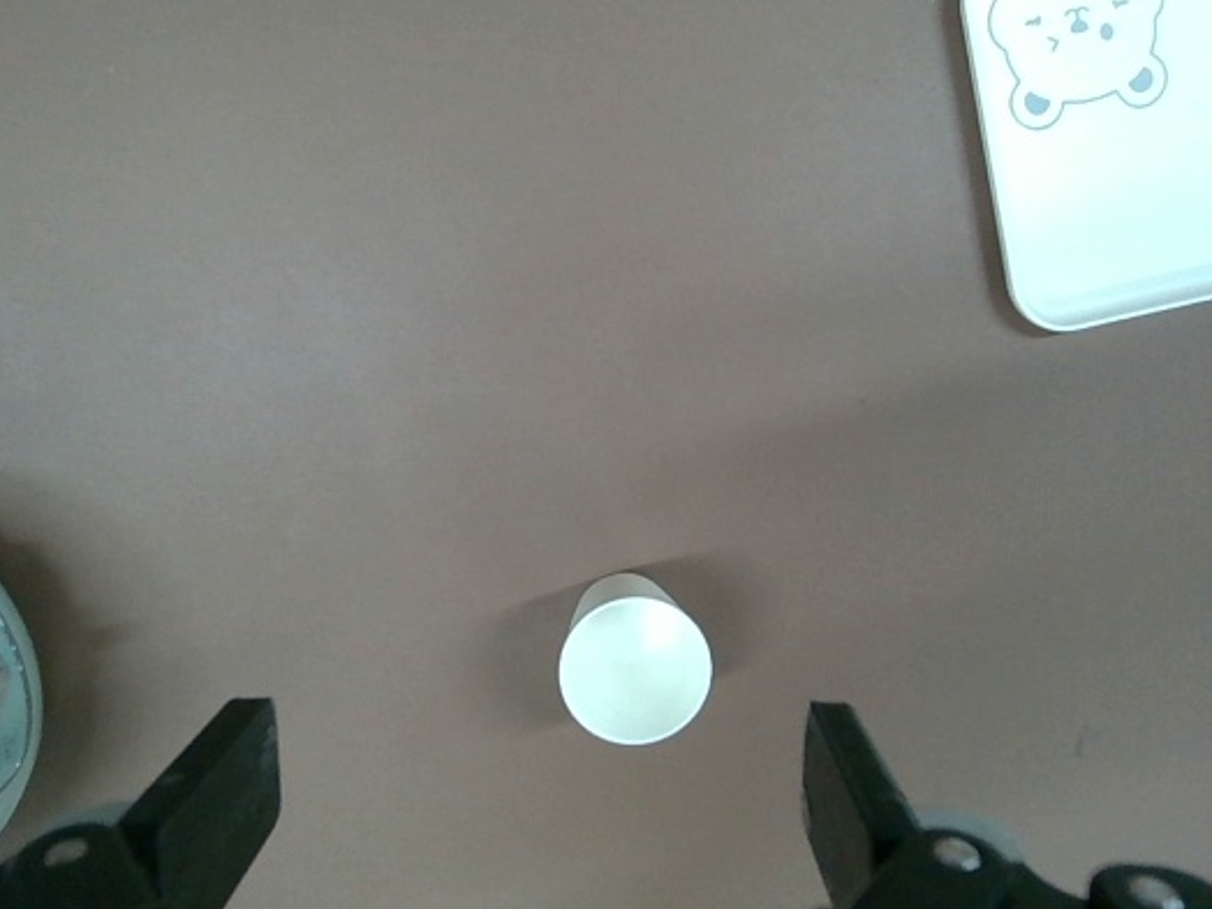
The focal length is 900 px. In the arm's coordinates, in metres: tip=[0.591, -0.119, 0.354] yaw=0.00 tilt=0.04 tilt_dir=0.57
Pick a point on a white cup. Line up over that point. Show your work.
White cup: pixel (632, 662)
Going straight down, the gripper lands at: (559, 479)
Gap right in the picture ~ 0.036 m
Gap up in the picture ~ -0.083 m
Picture right, in the arm's axes = (cos(yaw), sin(yaw)) = (cos(0.00), sin(0.00)) = (1.000, 0.000)
Picture up, in the arm's axes = (-sin(yaw), cos(yaw)) = (0.000, 1.000)
Move = gap right * picture right + gap up * picture up = 0.036 * (1.000, 0.000) + (-0.083) * (0.000, 1.000) = (0.036, -0.083) m
New position = tip + move = (0.591, -0.119) + (0.036, -0.083) = (0.627, -0.202) m
Length of the move = sqrt(0.036**2 + (-0.083)**2) = 0.090 m
Lined up already (within 0.02 m)? 0.090 >= 0.02, so no
